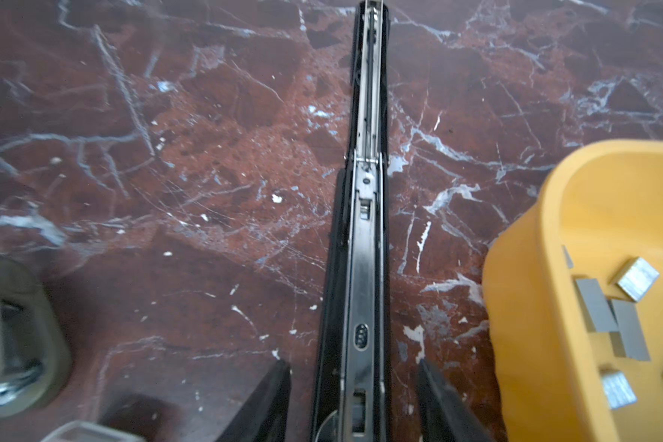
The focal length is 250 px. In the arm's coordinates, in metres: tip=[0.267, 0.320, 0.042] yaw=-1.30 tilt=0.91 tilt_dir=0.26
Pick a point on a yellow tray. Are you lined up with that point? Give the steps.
Yellow tray: pixel (628, 200)
Spot straight below the gripper: (347, 371)
Gap right in the image: about 0.141 m
Gap up in the image: about 0.070 m
Image right, in the arm's axes = (cos(yaw), sin(yaw)) = (cos(-1.30), sin(-1.30)) = (0.267, -0.964)
Image up, in the arm's axes = (-sin(yaw), cos(yaw)) = (0.964, 0.267)
Move = gap right * image right + gap up * image up = 0.141 * (0.267, -0.964) + 0.070 * (0.964, 0.267) = (0.105, -0.117) m
Target = tip + move = (0.267, 0.320) + (0.105, -0.117) = (0.372, 0.203) m
Length of the move = sqrt(0.105^2 + (-0.117)^2) = 0.157 m
Lined up (within 0.02 m)? 0.157 >= 0.02, so no
